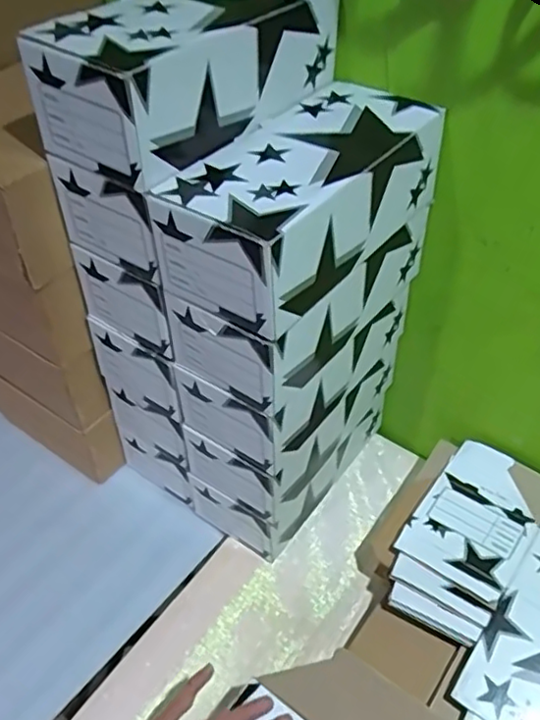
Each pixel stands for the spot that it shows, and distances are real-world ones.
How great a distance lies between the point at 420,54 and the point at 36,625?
0.72m

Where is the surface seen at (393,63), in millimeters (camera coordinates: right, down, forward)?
(114, -275, 589)

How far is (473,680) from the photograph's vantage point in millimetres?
612

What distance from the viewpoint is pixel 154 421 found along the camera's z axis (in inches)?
29.69

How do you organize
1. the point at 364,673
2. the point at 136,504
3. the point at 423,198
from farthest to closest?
1. the point at 136,504
2. the point at 423,198
3. the point at 364,673

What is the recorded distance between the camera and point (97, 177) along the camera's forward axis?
1.685ft

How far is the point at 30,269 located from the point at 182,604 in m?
0.42

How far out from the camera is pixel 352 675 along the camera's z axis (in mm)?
563

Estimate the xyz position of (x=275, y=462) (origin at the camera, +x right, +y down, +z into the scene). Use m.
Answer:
(0.005, 0.101, 0.622)

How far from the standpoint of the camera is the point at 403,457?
87.9 cm

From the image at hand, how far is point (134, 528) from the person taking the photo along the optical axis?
0.81 m

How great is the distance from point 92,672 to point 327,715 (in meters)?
0.28

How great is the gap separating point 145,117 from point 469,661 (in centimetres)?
57.3

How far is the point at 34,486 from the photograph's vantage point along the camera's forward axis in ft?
2.80

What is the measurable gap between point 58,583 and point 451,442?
20.33 inches

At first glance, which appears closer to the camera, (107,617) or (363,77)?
(363,77)

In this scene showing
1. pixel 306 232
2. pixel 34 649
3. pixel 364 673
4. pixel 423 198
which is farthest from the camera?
pixel 34 649

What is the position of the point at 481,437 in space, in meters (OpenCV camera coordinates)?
(0.267, 0.098, 0.804)

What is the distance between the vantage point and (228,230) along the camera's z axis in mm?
452

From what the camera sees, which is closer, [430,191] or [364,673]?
[364,673]

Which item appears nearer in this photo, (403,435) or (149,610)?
(149,610)

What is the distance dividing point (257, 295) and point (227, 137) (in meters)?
0.16

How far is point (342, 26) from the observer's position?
0.60 meters
